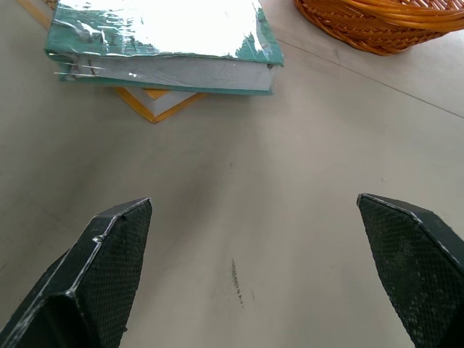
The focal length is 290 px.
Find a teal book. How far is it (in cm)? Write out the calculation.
Location: (164, 40)
Opposite edges: (46, 47), (279, 47)
Apparent size = 279 − 46 = 233 px
Real size ≈ 15.7 cm
Depth = focal length × real size ÷ apparent size = 290 × 15.7 ÷ 233 = 19.5 cm
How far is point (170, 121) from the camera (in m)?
0.219
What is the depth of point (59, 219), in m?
0.158
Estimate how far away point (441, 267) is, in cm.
6.2
